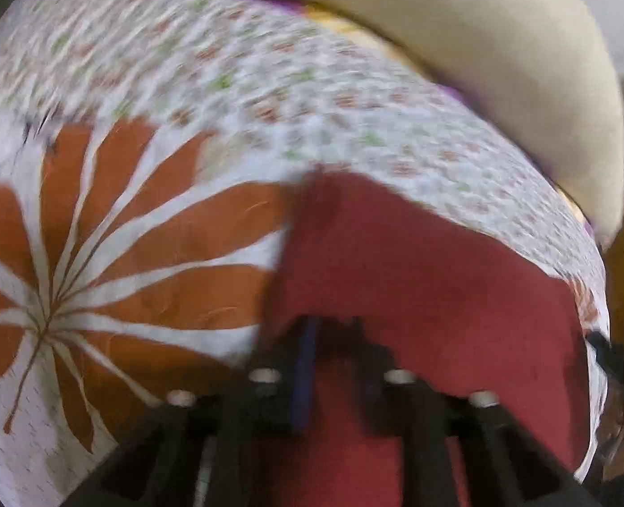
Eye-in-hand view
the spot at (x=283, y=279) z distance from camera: 5.2in
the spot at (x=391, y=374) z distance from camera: 3.1in
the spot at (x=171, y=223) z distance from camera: 4.4in
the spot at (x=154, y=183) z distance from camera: 4.3in
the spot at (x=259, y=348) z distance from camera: 4.6in
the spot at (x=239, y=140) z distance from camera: 5.2in
